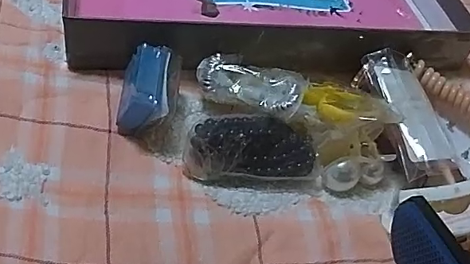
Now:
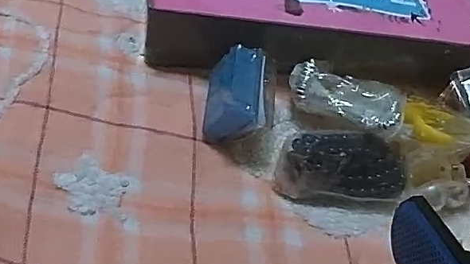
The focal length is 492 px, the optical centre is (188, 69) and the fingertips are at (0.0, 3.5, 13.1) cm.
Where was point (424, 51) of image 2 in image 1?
[336, 38]
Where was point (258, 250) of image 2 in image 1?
[168, 227]
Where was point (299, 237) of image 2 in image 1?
[207, 215]
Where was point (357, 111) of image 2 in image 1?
[256, 96]
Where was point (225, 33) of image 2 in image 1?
[137, 34]
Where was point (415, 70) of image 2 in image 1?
[329, 57]
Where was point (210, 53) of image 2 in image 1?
[126, 54]
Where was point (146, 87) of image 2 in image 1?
[68, 88]
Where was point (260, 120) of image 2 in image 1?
[163, 109]
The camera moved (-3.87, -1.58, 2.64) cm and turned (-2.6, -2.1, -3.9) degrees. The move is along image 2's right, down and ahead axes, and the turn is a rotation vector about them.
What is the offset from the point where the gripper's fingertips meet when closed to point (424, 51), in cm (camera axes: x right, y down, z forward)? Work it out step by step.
In image 1: (336, 38)
Lens distortion: too large to triangulate
Depth by eye ≈ 27.5 cm
Right of the camera ≈ 14.4 cm
Down from the camera ≈ -1.1 cm
From the fingertips = (right, down, depth) - fingertips = (14.4, -1.1, 27.5) - (0.0, 3.5, 13.1) = (14.4, -4.6, 14.4) cm
Between the fingers? no
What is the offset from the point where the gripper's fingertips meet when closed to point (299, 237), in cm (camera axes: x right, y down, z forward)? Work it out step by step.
In image 1: (207, 215)
Lens distortion: too large to triangulate
Depth by eye ≈ 22.2 cm
Right of the camera ≈ 5.3 cm
Down from the camera ≈ 8.1 cm
From the fingertips = (right, down, depth) - fingertips = (5.3, 8.1, 22.2) - (0.0, 3.5, 13.1) = (5.3, 4.6, 9.1) cm
Between the fingers? no
